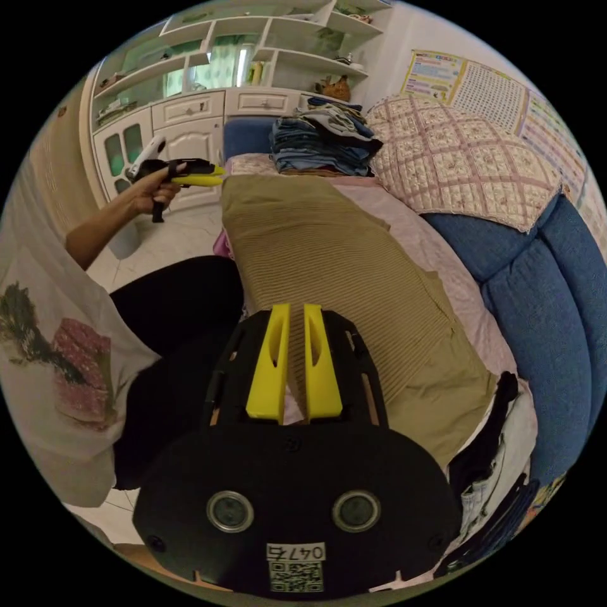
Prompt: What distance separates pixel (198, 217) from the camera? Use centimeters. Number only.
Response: 182.6

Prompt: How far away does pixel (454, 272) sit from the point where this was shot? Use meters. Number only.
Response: 0.655

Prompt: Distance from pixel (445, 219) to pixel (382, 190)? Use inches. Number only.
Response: 18.0

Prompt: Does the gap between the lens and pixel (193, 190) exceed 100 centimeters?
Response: Yes.

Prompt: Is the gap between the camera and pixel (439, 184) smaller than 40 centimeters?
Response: No.

